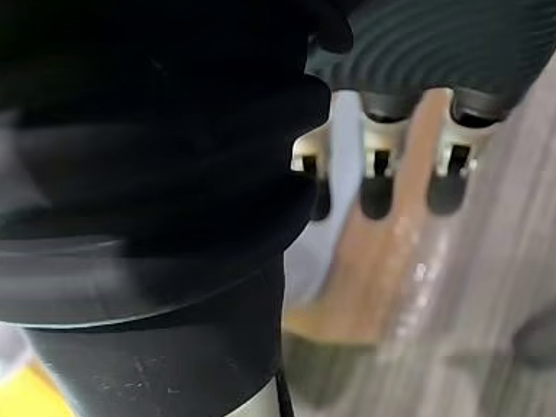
Estimate depth: the spot at pixel 212,264. [millimeters]
58 millimeters

What's the z-distance of the spot at pixel 449,332 from the camera? [millimeters]
516 millimeters

Measure how much further back the spot at pixel 471,235 is relative to the spot at pixel 228,367. [millimeters]
466 millimeters

Under 90 millimeters from the camera, the spot at pixel 149,380?
yes

Is the spot at pixel 272,387 out past 32 millimeters from the camera?
yes

The spot at pixel 272,387 from the spot at pixel 149,380, distance? [millimeters]
24 millimeters

Please tell me the depth of the spot at pixel 359,65 as seen from the camera. [millimeters]
84 millimeters

Any idea how far the spot at pixel 228,367 is from the spot at pixel 212,264? [millimeters]
19 millimeters

